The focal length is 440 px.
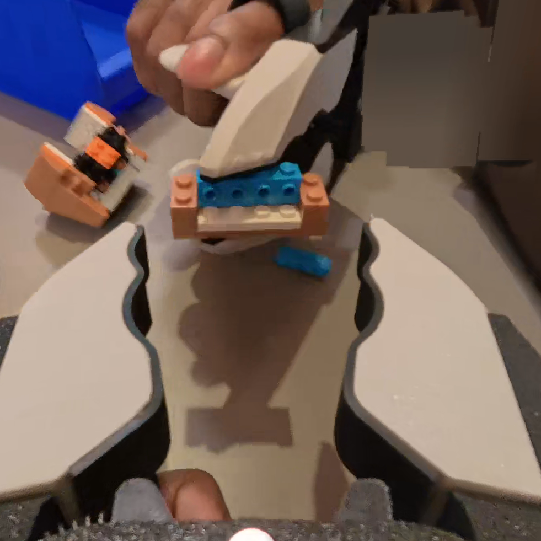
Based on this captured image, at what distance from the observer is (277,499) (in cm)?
19.4

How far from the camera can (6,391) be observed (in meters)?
0.073

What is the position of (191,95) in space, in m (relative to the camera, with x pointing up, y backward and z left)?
(0.080, -0.197, 0.037)

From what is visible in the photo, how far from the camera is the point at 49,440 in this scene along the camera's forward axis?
6.6 centimetres

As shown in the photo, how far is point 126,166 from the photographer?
0.916 ft

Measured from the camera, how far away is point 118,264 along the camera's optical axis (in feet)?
0.340

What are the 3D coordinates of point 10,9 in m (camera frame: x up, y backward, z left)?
(0.171, -0.278, 0.172)

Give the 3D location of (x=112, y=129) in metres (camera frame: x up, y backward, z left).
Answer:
(0.088, -0.271, 0.101)

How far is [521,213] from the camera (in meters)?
0.324

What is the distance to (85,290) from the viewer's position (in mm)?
95

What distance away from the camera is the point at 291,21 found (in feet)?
0.505

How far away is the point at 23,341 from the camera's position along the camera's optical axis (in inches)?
3.25
